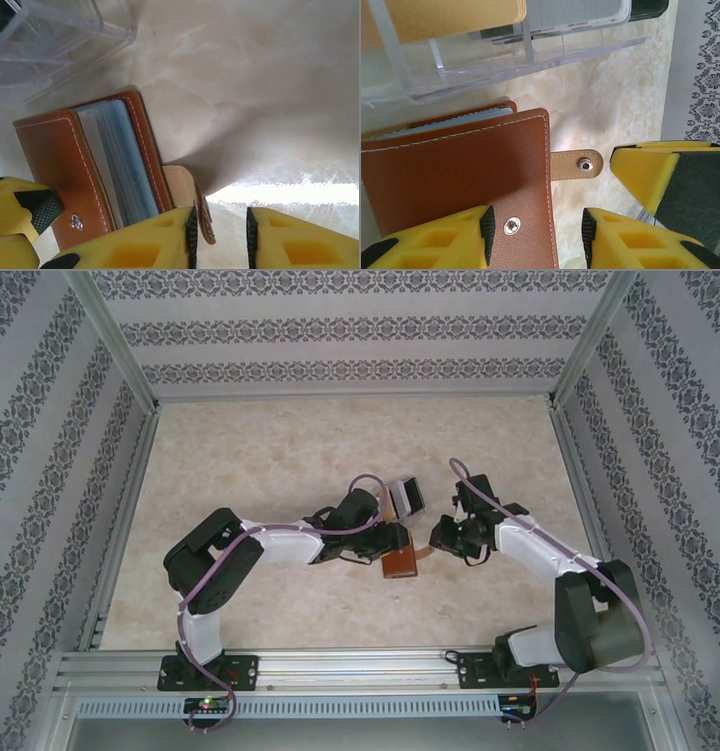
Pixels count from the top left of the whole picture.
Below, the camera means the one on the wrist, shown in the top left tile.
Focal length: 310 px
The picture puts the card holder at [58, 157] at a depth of 13.8 centimetres.
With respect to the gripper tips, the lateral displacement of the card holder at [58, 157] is 7.5 centimetres to the left.
